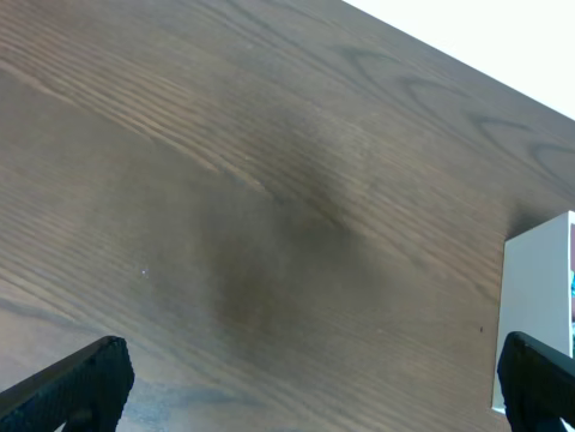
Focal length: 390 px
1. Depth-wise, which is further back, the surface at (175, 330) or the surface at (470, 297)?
the surface at (470, 297)
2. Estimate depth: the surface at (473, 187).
47.2 centimeters
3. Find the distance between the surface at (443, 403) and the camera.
35.9 centimeters
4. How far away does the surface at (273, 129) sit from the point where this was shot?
44.4 centimeters
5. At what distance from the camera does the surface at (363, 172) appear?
44.6 centimeters
